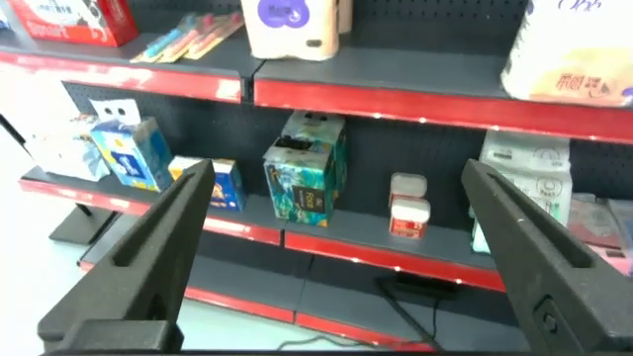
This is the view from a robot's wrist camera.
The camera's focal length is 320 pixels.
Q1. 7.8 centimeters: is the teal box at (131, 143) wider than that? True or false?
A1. true

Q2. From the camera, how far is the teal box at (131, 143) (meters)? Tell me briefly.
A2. The estimated depth of the teal box at (131, 143) from the camera is 0.761 meters.

